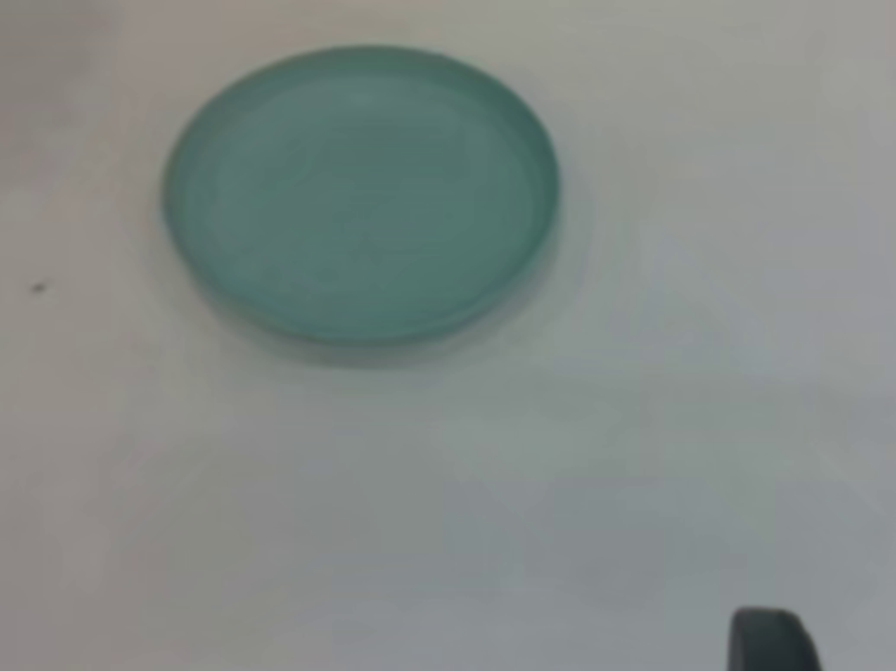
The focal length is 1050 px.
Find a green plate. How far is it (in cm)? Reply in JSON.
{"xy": [364, 191], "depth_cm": 55.9}
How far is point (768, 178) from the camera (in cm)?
58.6
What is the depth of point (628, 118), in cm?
60.5
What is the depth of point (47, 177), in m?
0.558
